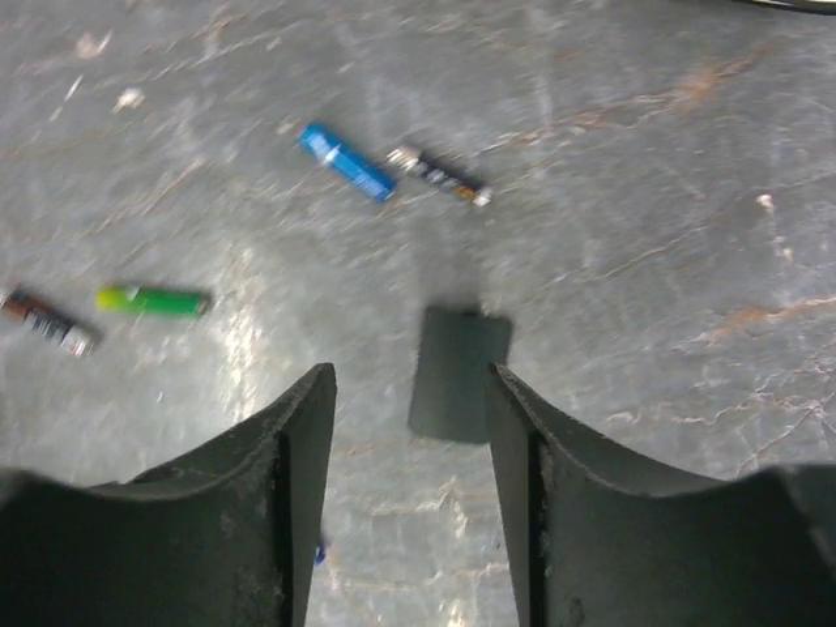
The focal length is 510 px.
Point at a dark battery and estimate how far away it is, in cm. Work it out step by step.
Pixel: (438, 174)
Edges: (392, 150), (490, 199)
Size in the image = √((490 - 392)² + (199 - 150)²) = 110 px
Physical size ≈ 4.4 cm
Depth = focal length · physical size / size in the image = 510 · 4.4 / 110 = 20.4 cm
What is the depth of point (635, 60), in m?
0.204
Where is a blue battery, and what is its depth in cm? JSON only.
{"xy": [344, 161], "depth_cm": 20.1}
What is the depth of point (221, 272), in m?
0.217
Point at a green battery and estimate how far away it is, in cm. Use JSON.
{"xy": [153, 301], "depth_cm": 21.1}
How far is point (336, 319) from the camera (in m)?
0.220
